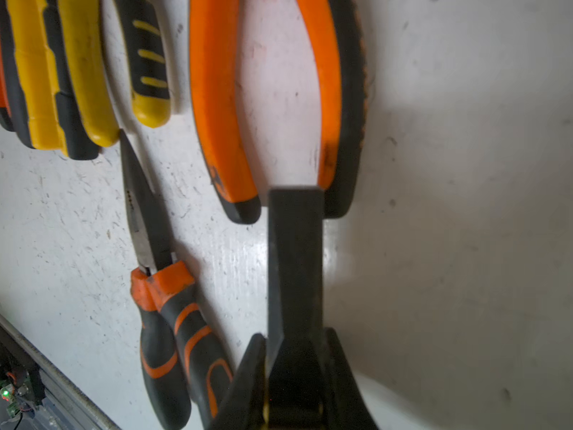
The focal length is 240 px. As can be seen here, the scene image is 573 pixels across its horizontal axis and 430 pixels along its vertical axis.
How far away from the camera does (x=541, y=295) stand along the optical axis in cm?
6.3

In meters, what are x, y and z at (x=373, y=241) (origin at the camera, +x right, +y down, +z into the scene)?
(0.029, 0.008, 0.080)

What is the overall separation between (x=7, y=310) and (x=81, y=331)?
0.673 feet

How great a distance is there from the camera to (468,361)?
7.5 cm

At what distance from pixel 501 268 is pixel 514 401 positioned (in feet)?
0.13

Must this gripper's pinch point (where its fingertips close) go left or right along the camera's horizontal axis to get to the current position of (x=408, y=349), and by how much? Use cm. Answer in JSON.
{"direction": "right", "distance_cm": 4.0}

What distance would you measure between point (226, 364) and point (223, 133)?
108mm

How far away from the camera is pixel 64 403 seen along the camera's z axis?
0.29 metres

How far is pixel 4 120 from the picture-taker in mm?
173

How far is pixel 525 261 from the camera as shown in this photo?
63 mm

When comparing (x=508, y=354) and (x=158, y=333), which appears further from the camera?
(x=158, y=333)

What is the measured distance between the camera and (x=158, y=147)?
116 mm

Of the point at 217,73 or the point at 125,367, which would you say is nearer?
the point at 217,73

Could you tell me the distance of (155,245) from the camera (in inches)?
4.78

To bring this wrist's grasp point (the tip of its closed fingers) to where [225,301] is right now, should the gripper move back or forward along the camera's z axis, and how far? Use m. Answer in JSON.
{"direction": "forward", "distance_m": 0.025}

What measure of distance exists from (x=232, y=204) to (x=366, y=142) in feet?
0.16

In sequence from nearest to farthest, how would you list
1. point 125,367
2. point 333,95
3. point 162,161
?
1. point 333,95
2. point 162,161
3. point 125,367

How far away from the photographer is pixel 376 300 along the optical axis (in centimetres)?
8.4

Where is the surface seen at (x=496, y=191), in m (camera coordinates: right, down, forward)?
(0.055, -0.006, 0.062)

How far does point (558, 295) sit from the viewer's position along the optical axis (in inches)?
2.42

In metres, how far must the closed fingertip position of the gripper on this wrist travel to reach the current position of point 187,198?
0.08

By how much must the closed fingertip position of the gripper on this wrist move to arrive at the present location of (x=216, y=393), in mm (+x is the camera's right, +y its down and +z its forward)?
(-36, 32, 23)

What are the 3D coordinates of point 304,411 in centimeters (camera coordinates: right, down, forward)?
(0.5, 5.0, 6.6)

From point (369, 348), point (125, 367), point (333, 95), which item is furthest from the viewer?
point (125, 367)

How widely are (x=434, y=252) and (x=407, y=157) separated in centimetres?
2.8

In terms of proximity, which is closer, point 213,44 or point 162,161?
point 213,44
